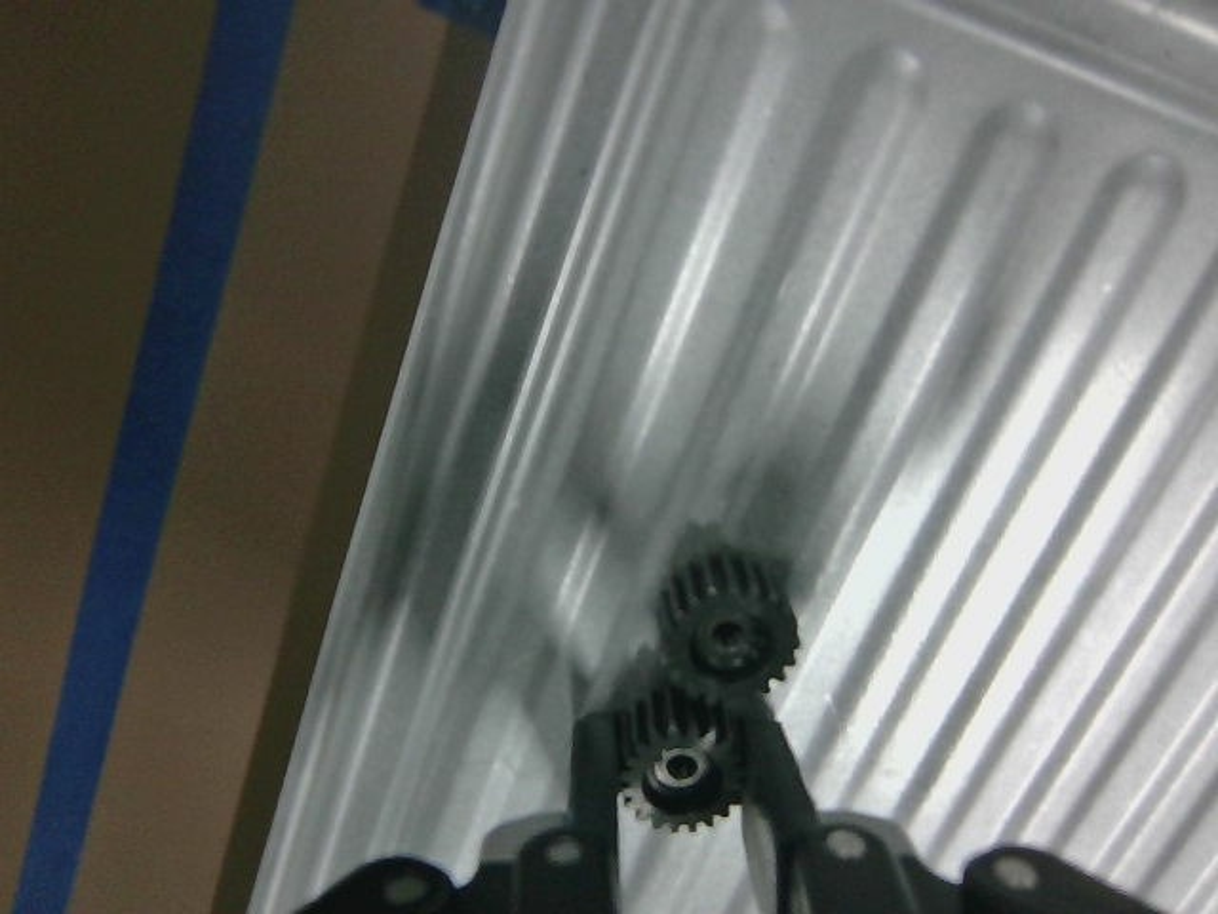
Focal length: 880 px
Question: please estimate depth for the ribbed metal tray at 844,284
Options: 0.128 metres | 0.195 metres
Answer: 0.128 metres

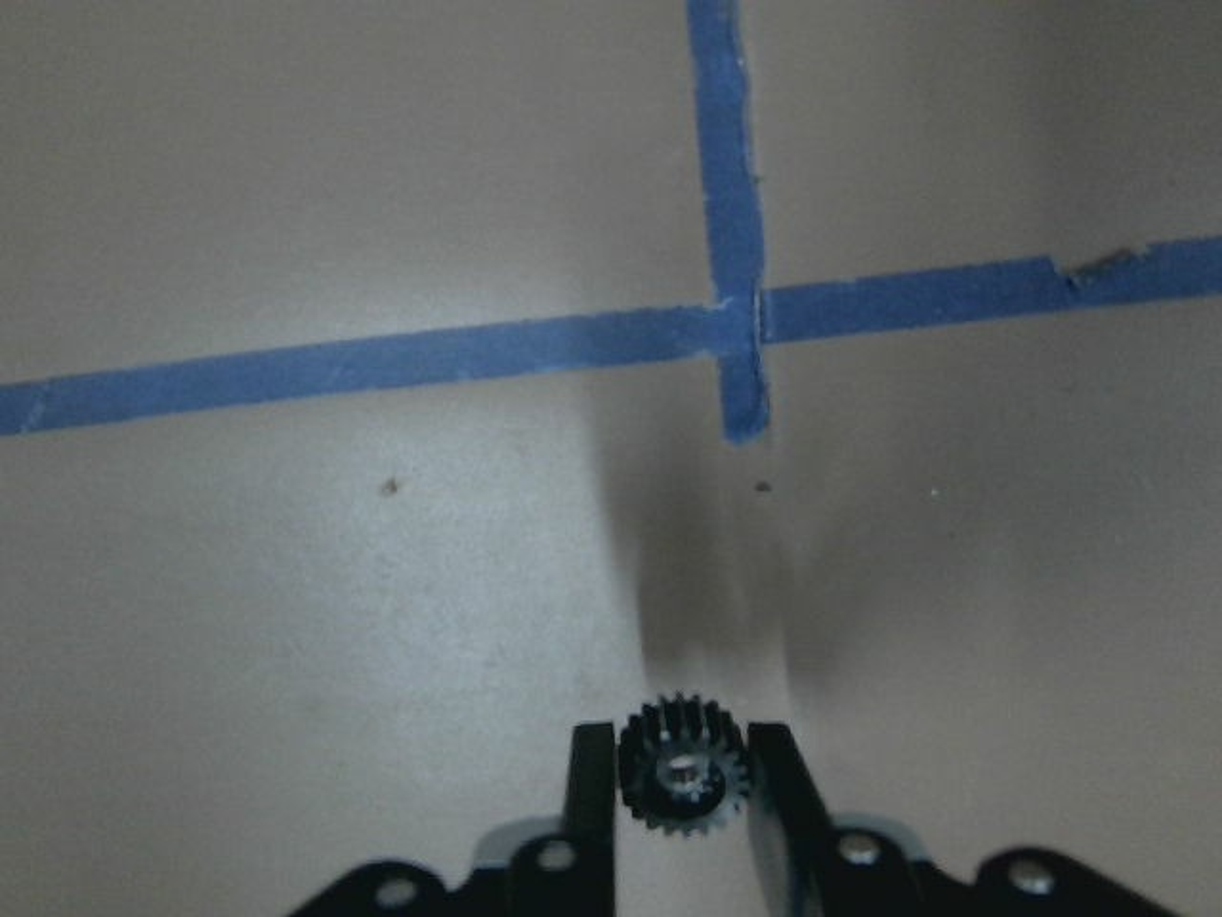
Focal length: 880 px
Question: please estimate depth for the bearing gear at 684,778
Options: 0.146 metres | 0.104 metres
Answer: 0.146 metres

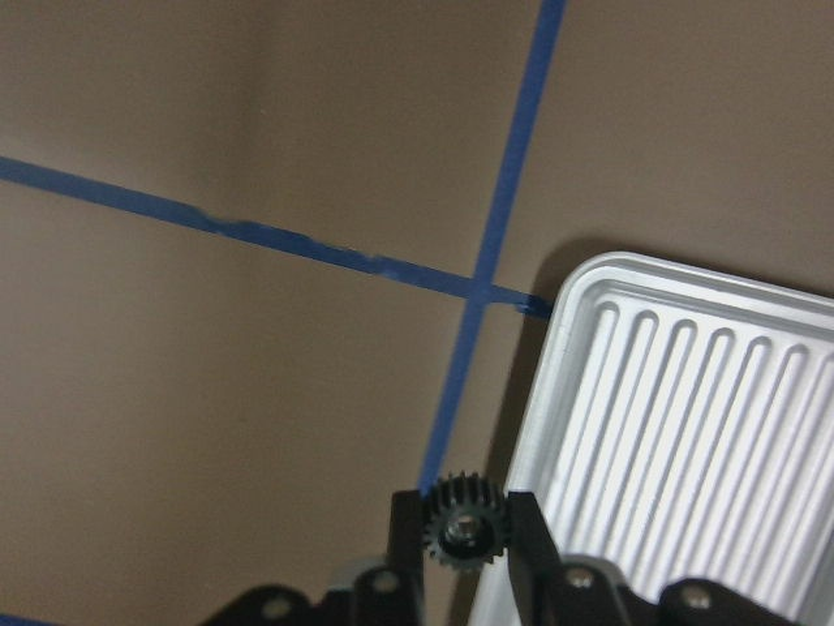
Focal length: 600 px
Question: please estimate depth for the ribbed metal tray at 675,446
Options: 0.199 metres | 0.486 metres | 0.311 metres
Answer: 0.311 metres

